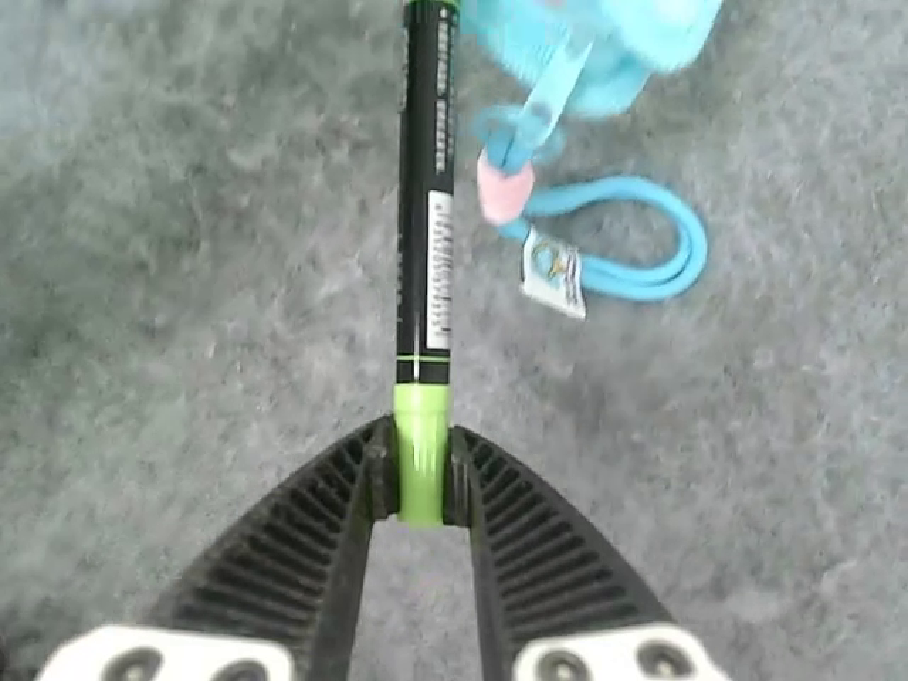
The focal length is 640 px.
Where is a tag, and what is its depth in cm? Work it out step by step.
Pixel: (549, 273)
Edges: (522, 273), (580, 273)
Apparent span = 580 - 522 = 58 px
Actual span: about 2.3 cm
Depth = focal length * actual span / apparent span = 640 * 2.3 / 58 = 25.4 cm
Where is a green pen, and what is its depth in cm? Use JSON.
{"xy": [430, 20], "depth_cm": 13.0}
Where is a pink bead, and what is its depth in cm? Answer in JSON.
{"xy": [500, 199], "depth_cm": 21.5}
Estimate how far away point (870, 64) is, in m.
0.273
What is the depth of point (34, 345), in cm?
22.6
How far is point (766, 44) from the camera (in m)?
0.262
